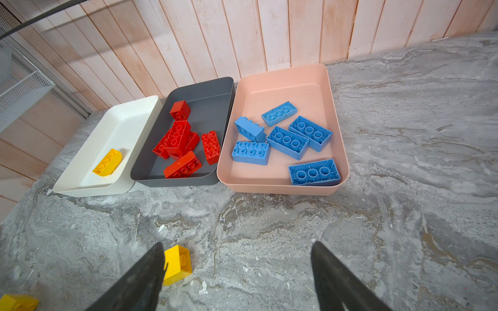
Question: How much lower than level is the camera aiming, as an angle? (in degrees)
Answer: 52

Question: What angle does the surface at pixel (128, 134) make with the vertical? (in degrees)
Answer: 89

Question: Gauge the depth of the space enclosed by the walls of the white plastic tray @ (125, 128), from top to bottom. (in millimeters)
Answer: 39

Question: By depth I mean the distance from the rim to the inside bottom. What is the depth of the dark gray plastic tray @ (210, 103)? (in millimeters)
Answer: 38

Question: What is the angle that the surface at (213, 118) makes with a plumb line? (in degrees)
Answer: 90

